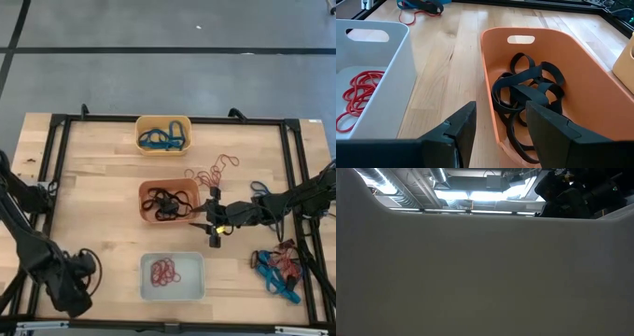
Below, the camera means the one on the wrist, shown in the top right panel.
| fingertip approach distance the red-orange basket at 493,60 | 16.8cm |
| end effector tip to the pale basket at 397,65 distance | 12.8cm |
